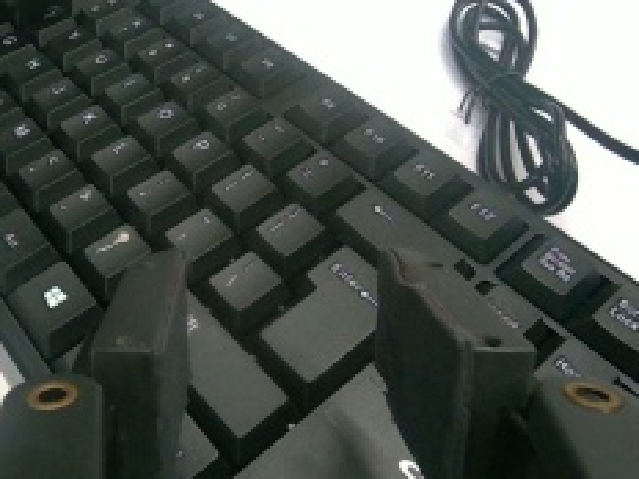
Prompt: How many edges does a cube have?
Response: 12 edges

Prompt: Guess how far the keys near (130,141) is from the lens.
Response: 6.7 inches or so.

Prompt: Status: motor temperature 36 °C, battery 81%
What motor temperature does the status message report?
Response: 36 °C

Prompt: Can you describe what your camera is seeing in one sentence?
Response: A black computer keyboard lies on a white surface beside a bundled black cable, with two dark gripper fingers in the foreground.

Prompt: distance camera pixel (301,262)
Response: Around 5.9 inches.

Prompt: How far is it from the keys near (130,141) over to pixel (136,348)?
Response: Just about 4.5 inches.

Prompt: What's the z-distance of pixel (67,389) from the camera?
Response: Roughly 2.6 inches from the viewpoint.

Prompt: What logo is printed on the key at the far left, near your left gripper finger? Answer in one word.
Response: Windows

